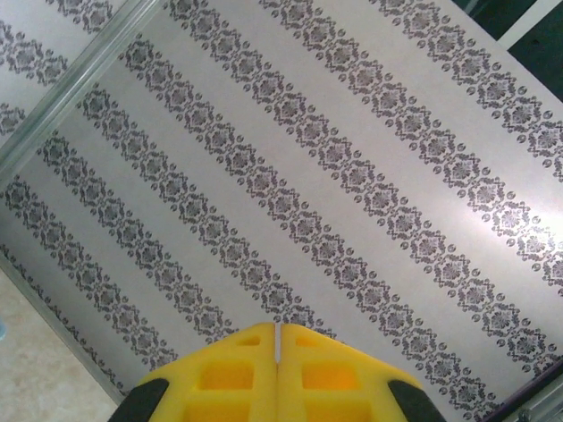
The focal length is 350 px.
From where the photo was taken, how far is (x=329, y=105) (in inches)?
25.71

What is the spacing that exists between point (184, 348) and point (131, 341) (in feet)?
0.378

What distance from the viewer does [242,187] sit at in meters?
0.680

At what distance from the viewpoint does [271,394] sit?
60mm

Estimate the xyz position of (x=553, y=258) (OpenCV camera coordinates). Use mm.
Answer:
(471, 83, 611)

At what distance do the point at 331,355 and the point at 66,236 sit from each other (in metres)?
0.807

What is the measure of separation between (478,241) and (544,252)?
11.0 centimetres

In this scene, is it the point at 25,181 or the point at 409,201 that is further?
the point at 25,181

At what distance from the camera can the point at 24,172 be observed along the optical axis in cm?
74.1

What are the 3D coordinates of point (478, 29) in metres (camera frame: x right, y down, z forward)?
(0.341, -0.313, 0.610)

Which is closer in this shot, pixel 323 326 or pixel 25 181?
pixel 323 326

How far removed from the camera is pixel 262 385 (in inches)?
2.48

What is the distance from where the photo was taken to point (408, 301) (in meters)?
0.645

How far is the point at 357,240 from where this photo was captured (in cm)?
65.3

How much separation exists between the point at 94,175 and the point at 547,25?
3.294 meters

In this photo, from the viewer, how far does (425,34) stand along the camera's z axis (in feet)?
2.045
